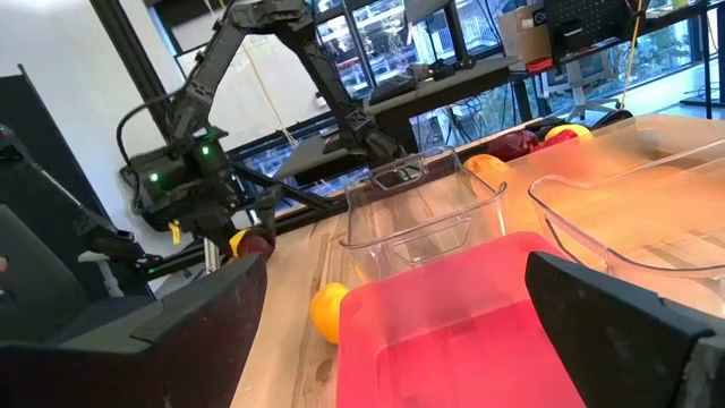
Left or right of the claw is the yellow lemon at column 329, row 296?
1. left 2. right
1.
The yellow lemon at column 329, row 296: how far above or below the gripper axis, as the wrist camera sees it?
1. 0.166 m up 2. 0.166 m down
2.
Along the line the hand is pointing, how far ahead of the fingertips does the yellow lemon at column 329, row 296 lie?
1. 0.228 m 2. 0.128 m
1.
